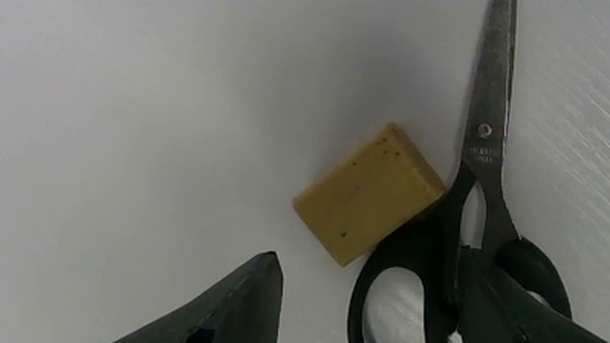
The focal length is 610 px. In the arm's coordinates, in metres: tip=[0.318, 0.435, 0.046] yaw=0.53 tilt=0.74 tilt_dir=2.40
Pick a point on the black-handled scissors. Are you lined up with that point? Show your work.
Black-handled scissors: pixel (442, 258)
Spot straight below the gripper: (378, 253)
Error right in the image: about 0.016 m
Error up in the image: about 0.000 m
Image right, in the arm's axes = (cos(yaw), sin(yaw)) = (cos(0.53), sin(0.53)) = (0.863, 0.506)
Image up, in the arm's axes = (-sin(yaw), cos(yaw)) = (-0.506, 0.863)
Move = error right * image right + error up * image up = 0.016 * (0.863, 0.506) + 0.000 * (-0.506, 0.863) = (0.014, 0.008) m
Target = tip + move = (0.318, 0.435) + (0.014, 0.008) = (0.332, 0.443) m
Length of the move = sqrt(0.014^2 + 0.008^2) = 0.016 m
Lined up (within 0.02 m)? 0.016 < 0.02, so yes
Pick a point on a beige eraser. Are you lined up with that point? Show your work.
Beige eraser: pixel (369, 195)
Spot straight below the gripper: (378, 253)
Error right in the image: about -0.001 m
Error up in the image: about 0.017 m
Image right, in the arm's axes = (cos(yaw), sin(yaw)) = (cos(0.53), sin(0.53)) = (0.863, 0.506)
Image up, in the arm's axes = (-sin(yaw), cos(yaw)) = (-0.506, 0.863)
Move = error right * image right + error up * image up = -0.001 * (0.863, 0.506) + 0.017 * (-0.506, 0.863) = (-0.009, 0.014) m
Target = tip + move = (0.318, 0.435) + (-0.009, 0.014) = (0.309, 0.449) m
Length of the move = sqrt((-0.009)^2 + 0.014^2) = 0.017 m
Lined up (within 0.02 m)? 0.017 < 0.02, so yes
